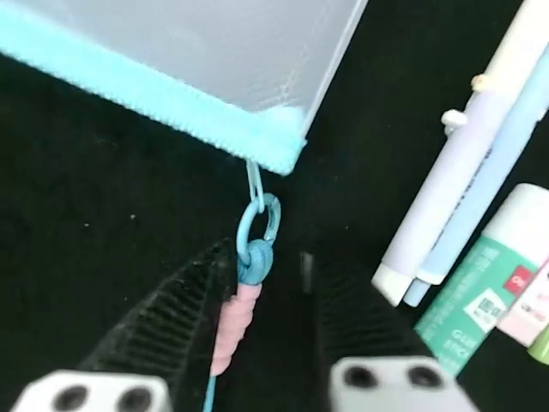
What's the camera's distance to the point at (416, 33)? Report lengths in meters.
about 0.125 meters

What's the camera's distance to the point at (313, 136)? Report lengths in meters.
about 0.130 meters

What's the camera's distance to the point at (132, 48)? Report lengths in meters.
about 0.121 meters

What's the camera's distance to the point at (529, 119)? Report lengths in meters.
about 0.126 meters

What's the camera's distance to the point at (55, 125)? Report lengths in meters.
about 0.121 meters

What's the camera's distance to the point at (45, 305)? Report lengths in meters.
about 0.134 meters

